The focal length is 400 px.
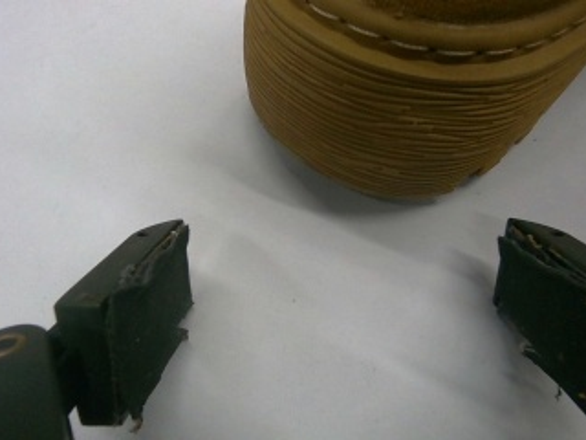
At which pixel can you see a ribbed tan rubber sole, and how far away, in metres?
[416, 110], 0.078 metres

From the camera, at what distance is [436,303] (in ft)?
0.335

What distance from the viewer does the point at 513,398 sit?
9.1 cm

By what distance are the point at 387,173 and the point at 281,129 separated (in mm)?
30

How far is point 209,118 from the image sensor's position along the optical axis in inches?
5.31

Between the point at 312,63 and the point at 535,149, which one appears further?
the point at 535,149

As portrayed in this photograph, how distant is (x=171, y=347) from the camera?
0.088 m

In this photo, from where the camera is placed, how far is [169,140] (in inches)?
5.15

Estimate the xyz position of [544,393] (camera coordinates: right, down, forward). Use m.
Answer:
(0.059, 0.041, 0.091)

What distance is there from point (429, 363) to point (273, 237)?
52mm

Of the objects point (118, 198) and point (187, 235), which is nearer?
point (187, 235)

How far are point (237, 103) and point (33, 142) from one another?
0.221 ft

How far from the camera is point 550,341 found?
0.233 ft

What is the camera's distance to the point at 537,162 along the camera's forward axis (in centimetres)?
12.2

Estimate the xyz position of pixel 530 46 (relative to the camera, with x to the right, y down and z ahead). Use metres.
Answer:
(0.045, -0.033, 0.074)

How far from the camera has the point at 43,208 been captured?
12.1cm

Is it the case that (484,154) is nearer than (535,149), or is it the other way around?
(484,154)

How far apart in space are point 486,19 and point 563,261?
0.150ft
